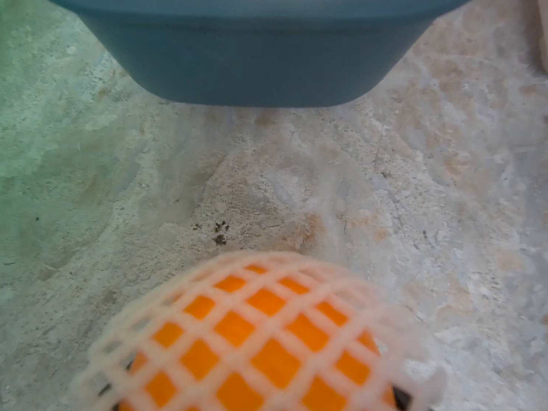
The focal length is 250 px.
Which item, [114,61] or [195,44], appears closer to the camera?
[195,44]

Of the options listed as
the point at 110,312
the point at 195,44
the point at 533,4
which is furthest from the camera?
the point at 533,4

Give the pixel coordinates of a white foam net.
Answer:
[257, 327]

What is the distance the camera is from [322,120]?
12.5 centimetres

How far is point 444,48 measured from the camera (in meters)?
0.13

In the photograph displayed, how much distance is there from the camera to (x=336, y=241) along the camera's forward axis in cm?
11.8

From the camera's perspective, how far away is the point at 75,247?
111mm

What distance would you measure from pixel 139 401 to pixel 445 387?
0.412ft

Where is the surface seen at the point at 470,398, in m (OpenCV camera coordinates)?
(0.086, 0.080, 0.112)

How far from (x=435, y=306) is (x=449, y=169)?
0.200 ft

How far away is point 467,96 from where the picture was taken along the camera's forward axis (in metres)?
0.13

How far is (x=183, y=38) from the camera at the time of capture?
0.244 feet

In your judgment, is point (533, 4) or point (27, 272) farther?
point (533, 4)

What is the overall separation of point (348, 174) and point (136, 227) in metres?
0.10

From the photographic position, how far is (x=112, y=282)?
0.359 feet

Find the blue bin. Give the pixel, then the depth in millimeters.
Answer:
[257,60], 84 millimeters

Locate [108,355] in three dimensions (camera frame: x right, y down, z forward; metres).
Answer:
(-0.073, 0.062, 0.102)

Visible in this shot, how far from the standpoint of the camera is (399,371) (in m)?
0.11

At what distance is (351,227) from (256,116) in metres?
0.07
